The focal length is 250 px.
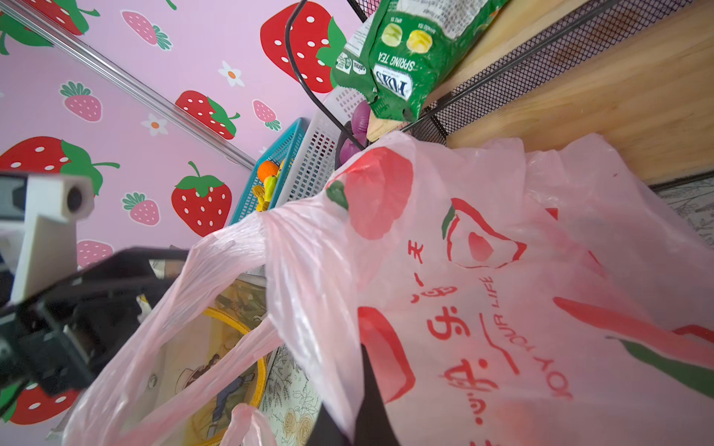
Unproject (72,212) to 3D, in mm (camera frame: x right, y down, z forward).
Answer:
(-224, -4, 199)

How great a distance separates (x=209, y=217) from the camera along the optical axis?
2.626 ft

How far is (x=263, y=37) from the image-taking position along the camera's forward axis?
50.9 centimetres

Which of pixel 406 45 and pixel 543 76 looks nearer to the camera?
pixel 406 45

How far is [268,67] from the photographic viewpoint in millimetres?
564

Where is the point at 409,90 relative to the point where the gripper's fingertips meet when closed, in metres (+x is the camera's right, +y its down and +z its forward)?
(0.034, -0.120, 0.051)

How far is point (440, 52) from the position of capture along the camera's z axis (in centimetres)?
13.9

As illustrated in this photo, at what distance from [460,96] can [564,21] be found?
0.05 m

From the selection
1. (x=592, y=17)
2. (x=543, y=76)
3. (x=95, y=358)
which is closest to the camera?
(x=592, y=17)

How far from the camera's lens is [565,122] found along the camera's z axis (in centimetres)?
24.7

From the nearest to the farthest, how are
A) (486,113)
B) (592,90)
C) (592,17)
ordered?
(592,17)
(592,90)
(486,113)

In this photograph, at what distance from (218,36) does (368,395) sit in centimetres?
68.4

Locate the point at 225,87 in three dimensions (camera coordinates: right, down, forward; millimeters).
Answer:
(-332, -315, 650)

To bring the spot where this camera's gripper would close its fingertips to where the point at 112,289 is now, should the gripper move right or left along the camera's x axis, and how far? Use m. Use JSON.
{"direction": "left", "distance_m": 0.170}

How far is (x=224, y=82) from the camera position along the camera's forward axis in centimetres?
63.7

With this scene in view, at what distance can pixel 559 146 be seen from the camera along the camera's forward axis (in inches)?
9.45

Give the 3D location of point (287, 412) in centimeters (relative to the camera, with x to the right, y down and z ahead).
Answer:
(-9.5, 26.7, 36.4)

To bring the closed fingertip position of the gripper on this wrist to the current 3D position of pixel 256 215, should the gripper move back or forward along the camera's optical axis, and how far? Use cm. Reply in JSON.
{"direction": "forward", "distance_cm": 2.3}

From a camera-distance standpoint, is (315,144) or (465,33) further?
(315,144)

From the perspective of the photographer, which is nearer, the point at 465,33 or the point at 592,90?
the point at 465,33

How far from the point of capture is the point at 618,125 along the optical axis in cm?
21.3

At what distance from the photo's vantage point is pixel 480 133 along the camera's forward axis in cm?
31.9

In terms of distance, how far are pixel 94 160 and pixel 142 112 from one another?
0.18 m

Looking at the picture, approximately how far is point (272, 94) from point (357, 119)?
27.3cm

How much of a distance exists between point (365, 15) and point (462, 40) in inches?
6.84

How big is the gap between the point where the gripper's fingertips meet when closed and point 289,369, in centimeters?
37.1

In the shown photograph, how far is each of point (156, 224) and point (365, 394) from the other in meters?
0.85
